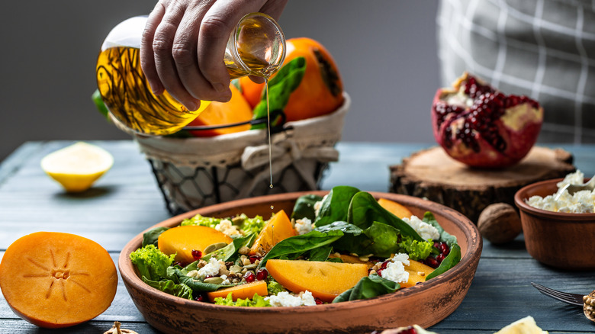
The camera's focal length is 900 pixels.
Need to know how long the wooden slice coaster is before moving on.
Around 153 millimeters, longest side.

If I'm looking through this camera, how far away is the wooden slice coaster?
I'd say 740 millimeters.

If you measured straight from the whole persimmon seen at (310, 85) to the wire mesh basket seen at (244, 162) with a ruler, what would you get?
Approximately 88 millimeters.

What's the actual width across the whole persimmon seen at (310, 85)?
About 79 millimeters, judging by the image.

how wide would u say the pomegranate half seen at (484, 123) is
I'd estimate 90 millimeters.

